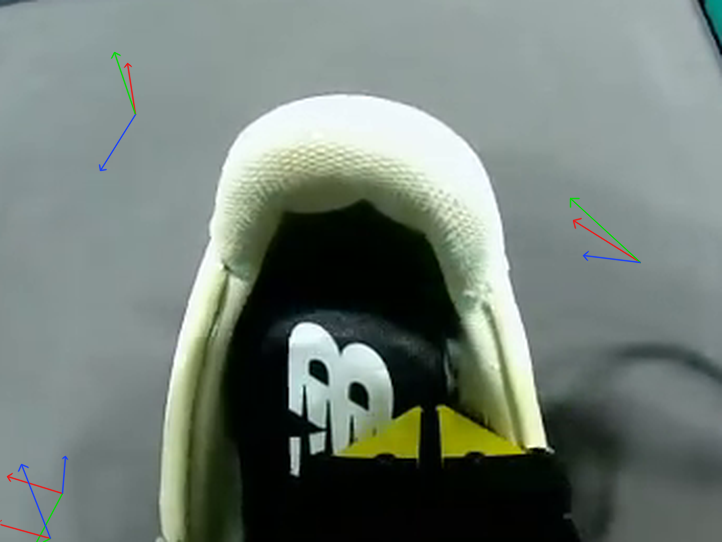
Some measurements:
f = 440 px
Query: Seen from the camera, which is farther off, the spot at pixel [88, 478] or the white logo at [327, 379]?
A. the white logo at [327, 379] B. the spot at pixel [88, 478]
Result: B
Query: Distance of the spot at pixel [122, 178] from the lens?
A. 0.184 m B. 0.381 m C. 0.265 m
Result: A
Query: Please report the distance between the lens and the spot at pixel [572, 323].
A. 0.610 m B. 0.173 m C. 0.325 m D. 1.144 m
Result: B
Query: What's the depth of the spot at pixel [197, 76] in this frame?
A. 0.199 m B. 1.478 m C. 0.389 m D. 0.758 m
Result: A
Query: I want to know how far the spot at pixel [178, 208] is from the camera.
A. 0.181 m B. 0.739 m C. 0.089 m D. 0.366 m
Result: A
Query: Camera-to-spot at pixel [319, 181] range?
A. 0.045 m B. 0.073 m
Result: B
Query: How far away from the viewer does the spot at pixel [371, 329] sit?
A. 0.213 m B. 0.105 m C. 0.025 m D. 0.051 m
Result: B
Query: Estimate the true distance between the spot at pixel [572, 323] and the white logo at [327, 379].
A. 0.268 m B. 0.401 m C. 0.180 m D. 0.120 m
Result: D
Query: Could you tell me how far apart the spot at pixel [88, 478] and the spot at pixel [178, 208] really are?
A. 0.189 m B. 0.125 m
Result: B
